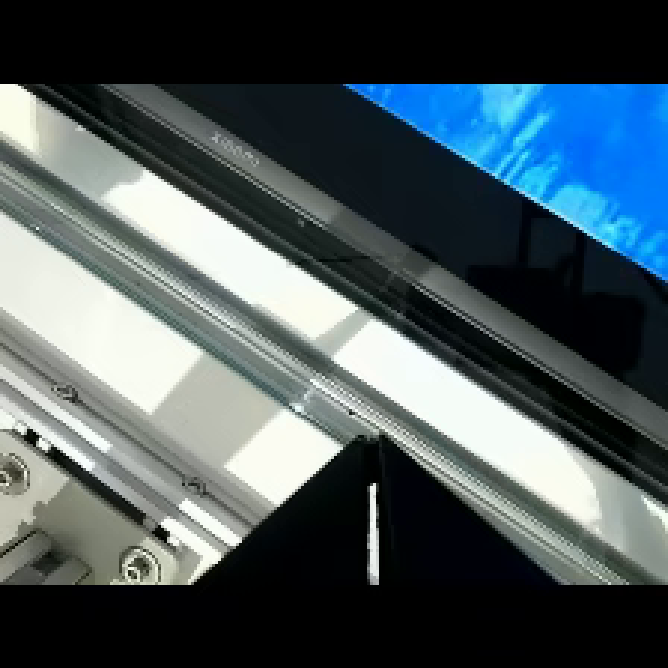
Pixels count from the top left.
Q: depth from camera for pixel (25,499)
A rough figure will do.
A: 13 in.
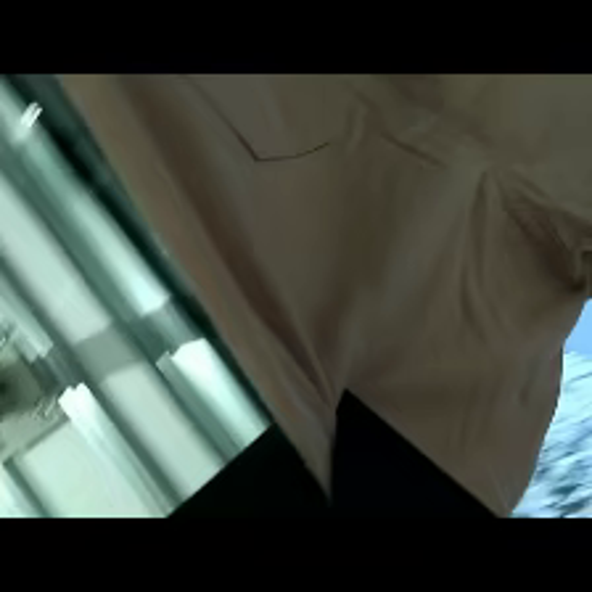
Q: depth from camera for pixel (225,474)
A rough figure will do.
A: 4 in.
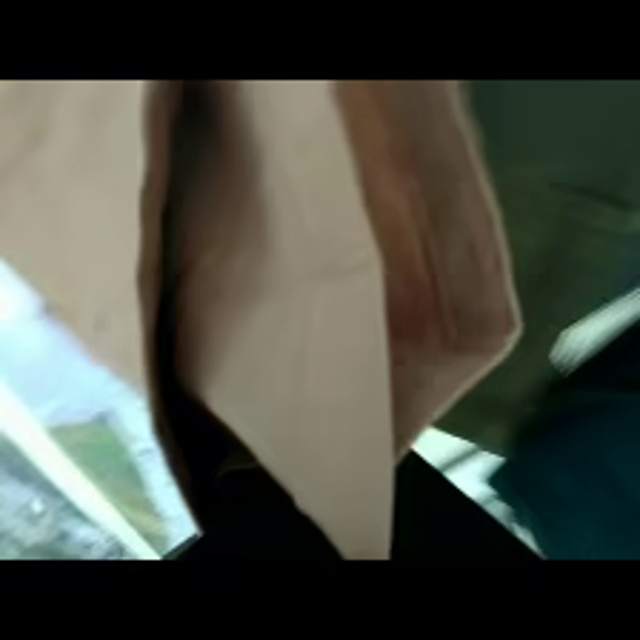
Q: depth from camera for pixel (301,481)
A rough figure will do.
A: 4 in.
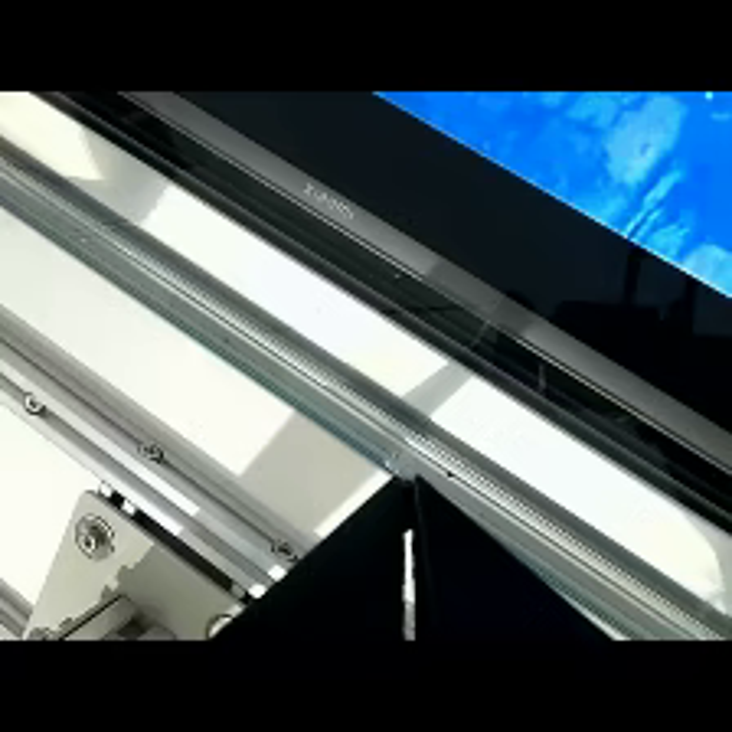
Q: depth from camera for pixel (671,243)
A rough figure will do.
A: 10 in.
